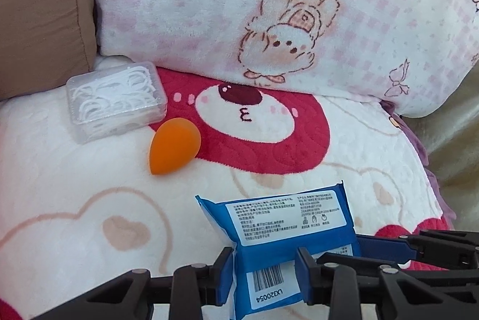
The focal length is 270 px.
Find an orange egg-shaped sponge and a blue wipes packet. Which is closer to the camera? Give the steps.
Orange egg-shaped sponge: pixel (175, 145), depth ≈ 20.7 cm
Blue wipes packet: pixel (266, 230), depth ≈ 15.8 cm
Compare the depths: 15.8 < 20.7
Closer to the camera: blue wipes packet
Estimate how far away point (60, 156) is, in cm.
18.5
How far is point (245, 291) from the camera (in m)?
0.143
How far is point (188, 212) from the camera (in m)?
0.216
